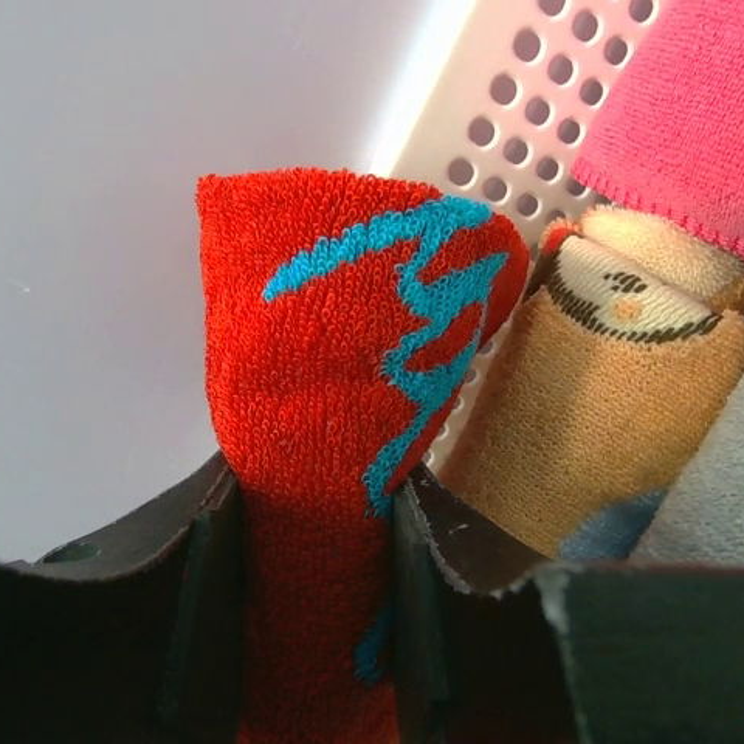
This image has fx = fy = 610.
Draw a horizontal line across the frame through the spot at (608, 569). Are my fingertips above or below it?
Above
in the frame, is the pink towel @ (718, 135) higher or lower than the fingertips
Higher
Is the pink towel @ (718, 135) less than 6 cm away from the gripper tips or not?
Nope
